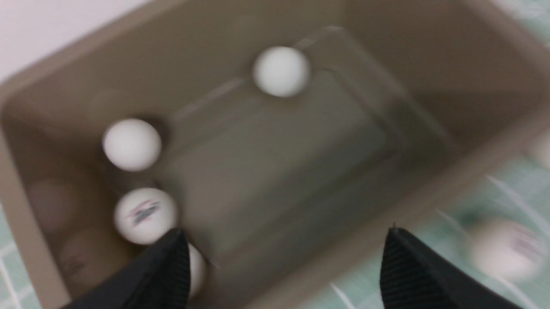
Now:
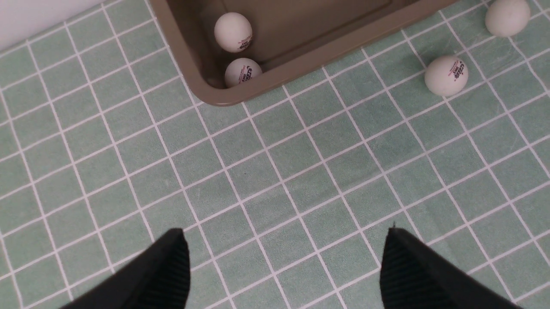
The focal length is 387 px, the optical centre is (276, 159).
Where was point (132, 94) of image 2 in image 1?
out of view
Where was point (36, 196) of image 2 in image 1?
out of view
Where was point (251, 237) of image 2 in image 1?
out of view
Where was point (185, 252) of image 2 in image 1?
on the gripper
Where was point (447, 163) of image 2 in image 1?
out of view
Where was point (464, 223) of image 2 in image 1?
out of view
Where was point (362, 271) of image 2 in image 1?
out of view
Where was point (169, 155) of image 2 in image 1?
out of view
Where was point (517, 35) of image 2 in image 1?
out of view
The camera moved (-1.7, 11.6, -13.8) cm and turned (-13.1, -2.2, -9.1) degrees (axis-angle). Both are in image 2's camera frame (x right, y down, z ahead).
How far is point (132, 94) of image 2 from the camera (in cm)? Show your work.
Match in image 1: out of view, so can't triangulate
Estimated depth ≈ 43.5 cm
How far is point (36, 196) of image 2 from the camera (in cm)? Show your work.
Match in image 1: out of view, so can't triangulate
Estimated depth ≈ 41.5 cm
